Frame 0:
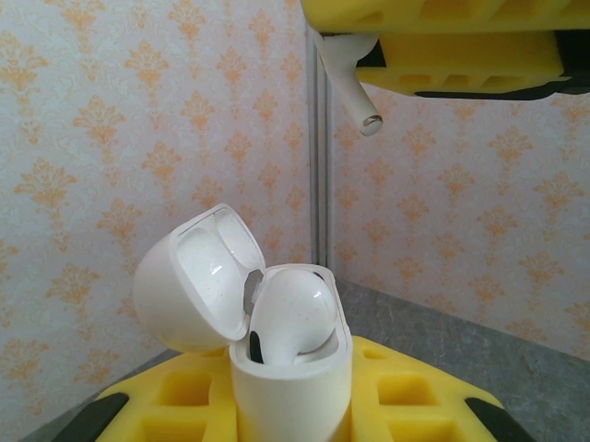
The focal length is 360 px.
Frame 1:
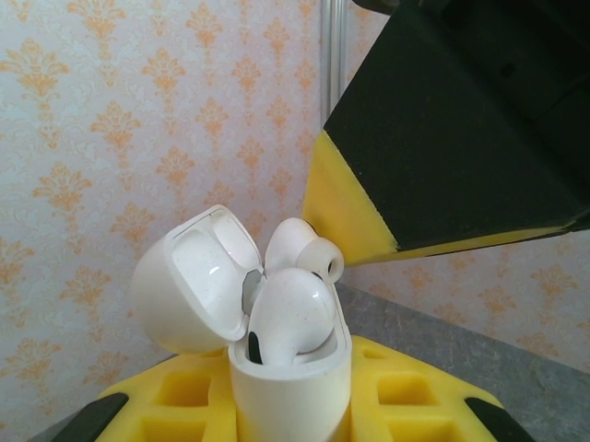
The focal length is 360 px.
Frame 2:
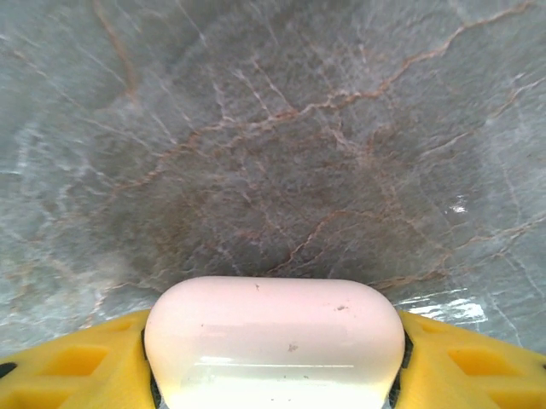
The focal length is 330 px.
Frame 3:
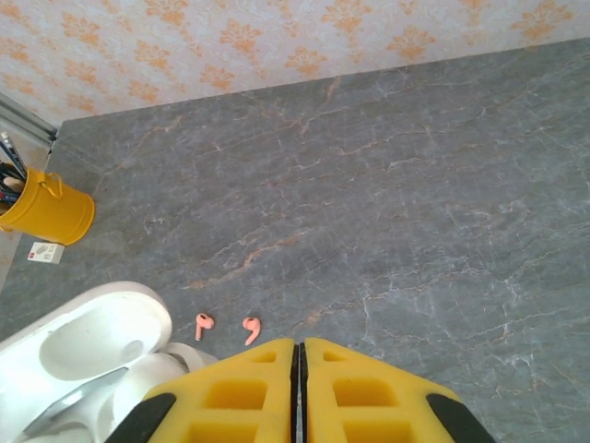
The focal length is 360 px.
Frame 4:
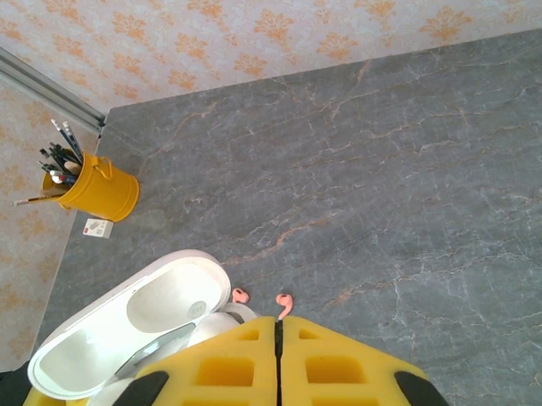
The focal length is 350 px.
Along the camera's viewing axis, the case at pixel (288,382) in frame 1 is 6 centimetres out.
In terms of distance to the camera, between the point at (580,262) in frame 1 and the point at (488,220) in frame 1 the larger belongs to the point at (580,262) in frame 1.
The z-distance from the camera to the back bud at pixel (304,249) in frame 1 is 8 centimetres.
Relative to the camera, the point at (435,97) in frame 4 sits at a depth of 44 centimetres.
